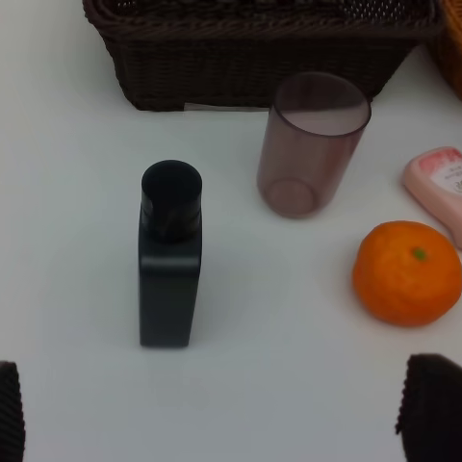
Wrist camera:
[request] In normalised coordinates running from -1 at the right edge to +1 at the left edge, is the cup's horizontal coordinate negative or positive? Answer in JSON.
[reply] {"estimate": "negative"}
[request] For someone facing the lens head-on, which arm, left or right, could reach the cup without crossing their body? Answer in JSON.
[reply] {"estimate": "left"}
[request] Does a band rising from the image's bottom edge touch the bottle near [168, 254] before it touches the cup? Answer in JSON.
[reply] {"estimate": "yes"}
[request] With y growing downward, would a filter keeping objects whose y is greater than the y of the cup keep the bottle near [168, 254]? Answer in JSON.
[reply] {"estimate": "yes"}
